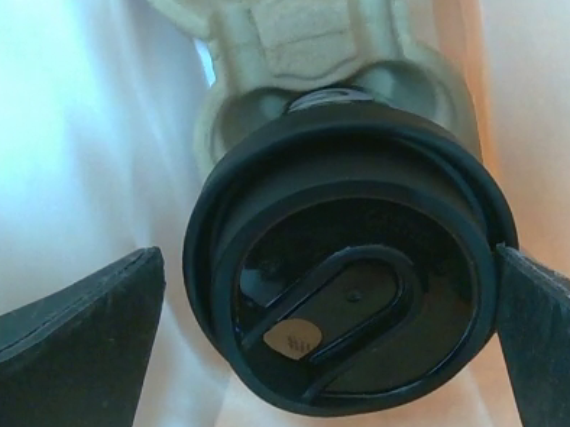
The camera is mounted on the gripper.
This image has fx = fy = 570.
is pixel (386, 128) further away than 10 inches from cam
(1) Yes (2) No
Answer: 2
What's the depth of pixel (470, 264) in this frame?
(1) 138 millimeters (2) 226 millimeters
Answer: 1
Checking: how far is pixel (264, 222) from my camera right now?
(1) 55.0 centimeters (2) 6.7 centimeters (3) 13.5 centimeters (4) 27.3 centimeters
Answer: 3
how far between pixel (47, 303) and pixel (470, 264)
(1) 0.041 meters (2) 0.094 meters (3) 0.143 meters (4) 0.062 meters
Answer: 2
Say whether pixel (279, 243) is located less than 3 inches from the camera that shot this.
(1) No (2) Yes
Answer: 1
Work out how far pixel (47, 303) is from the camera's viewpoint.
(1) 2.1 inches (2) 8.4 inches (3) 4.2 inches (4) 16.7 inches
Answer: 3
